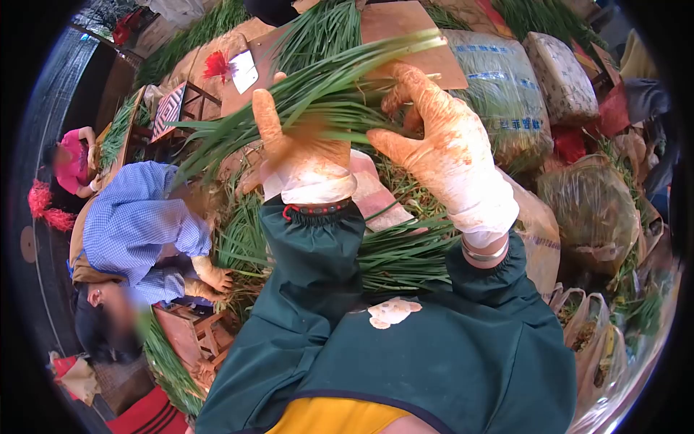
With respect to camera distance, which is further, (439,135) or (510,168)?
(510,168)

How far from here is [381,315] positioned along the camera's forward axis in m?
0.245

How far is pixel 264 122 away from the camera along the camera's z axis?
166mm

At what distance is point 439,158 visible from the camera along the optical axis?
5.81 inches

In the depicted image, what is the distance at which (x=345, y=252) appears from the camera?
209mm

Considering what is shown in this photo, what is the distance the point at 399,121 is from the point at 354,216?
106 mm

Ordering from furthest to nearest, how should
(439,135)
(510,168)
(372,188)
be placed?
(510,168) → (372,188) → (439,135)

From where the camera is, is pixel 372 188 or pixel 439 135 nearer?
pixel 439 135

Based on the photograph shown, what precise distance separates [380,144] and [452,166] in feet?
0.205

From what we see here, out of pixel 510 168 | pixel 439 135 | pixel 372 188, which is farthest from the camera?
pixel 510 168

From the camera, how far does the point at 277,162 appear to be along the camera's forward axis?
18.3 cm

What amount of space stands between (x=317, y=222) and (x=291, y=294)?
112 millimetres

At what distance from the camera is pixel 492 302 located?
0.700 feet

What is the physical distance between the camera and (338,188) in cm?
19.9

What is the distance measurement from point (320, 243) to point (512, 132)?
78.0 cm

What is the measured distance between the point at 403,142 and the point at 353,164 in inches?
9.85

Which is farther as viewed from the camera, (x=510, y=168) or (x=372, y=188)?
(x=510, y=168)

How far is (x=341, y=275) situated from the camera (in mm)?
236

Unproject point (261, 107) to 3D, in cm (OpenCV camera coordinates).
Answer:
(-7.3, -9.0, 15.9)

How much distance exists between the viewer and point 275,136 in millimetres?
174

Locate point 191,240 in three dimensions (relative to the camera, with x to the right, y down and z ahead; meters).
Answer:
(-0.480, 0.075, 0.545)

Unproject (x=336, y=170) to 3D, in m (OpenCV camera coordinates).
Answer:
(-0.012, -0.041, 0.201)

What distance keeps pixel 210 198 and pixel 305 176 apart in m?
1.020
